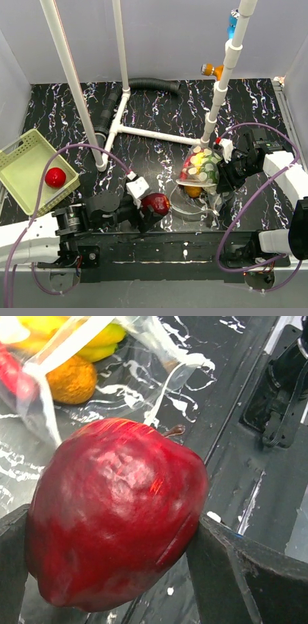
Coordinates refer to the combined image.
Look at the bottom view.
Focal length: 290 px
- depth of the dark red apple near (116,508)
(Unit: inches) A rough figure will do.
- From the lens, the dark red apple near (116,508) is about 4 inches away.
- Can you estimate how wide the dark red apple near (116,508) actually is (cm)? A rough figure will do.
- For the dark red apple near (116,508), the width is 7 centimetres.
